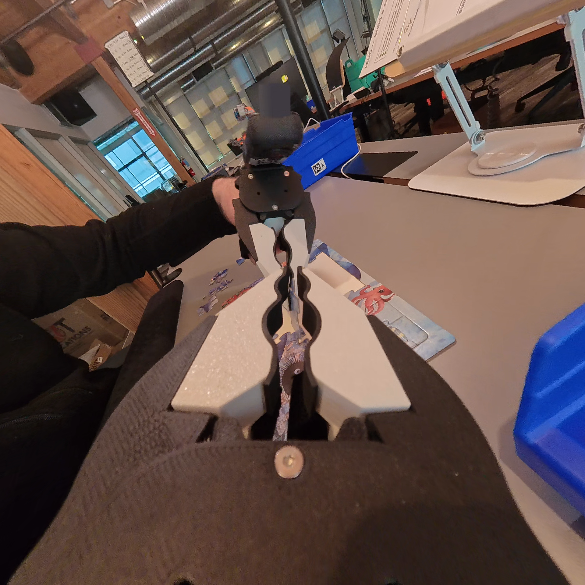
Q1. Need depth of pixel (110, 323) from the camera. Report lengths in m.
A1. Roughly 2.68 meters

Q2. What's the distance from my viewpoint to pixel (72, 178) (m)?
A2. Roughly 3.73 meters

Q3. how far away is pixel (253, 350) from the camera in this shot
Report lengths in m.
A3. Roughly 0.08 meters

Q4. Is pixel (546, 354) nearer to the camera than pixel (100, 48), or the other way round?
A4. Pixel (546, 354)

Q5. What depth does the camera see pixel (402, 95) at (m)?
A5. Roughly 2.03 meters

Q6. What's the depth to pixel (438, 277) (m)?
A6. Roughly 0.26 meters

